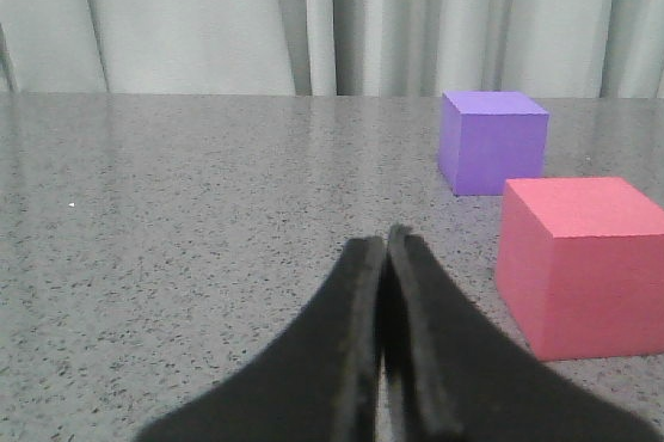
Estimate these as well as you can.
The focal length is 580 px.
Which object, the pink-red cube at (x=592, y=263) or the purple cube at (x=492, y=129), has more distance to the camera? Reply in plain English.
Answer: Between the pink-red cube at (x=592, y=263) and the purple cube at (x=492, y=129), the greater distance from the camera belongs to the purple cube.
